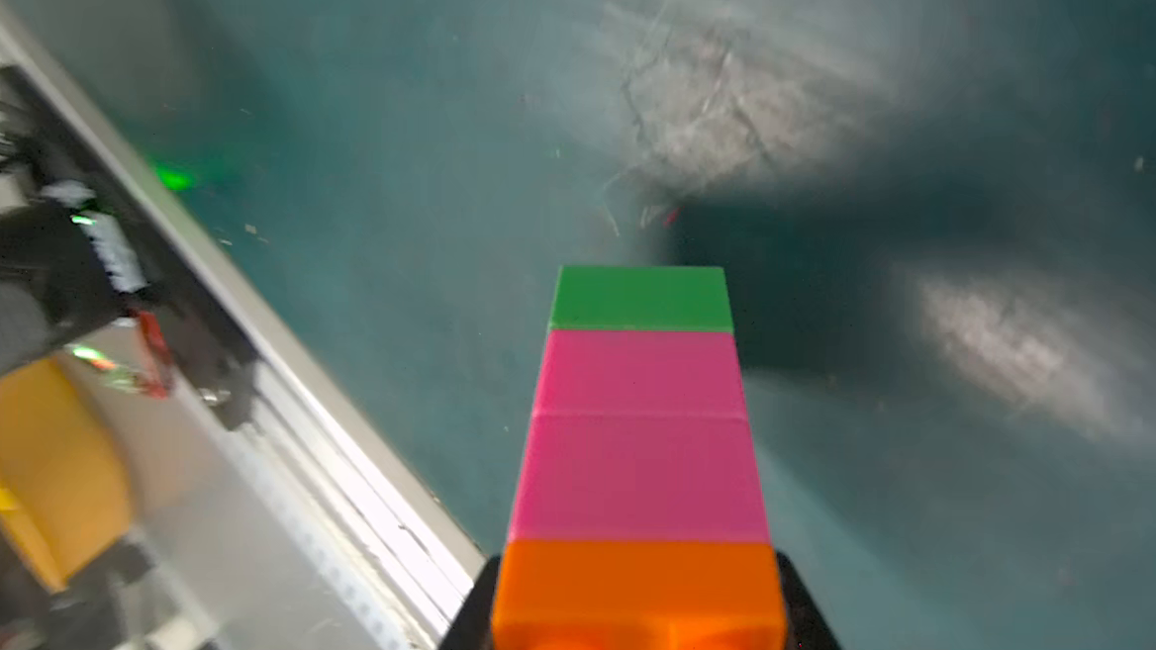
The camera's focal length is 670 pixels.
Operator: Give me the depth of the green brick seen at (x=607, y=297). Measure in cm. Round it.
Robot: 12
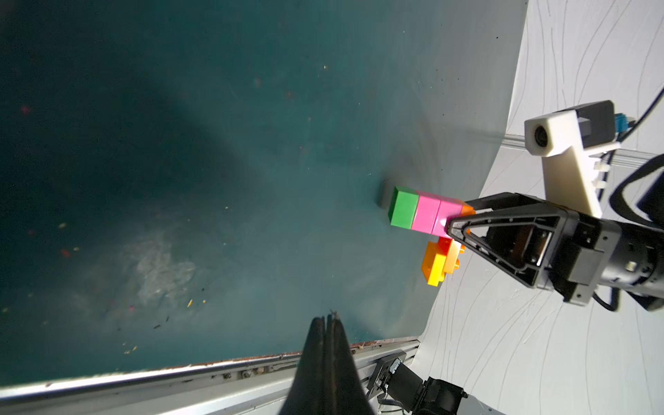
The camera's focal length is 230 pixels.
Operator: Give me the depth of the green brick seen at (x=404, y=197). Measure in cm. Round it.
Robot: 21
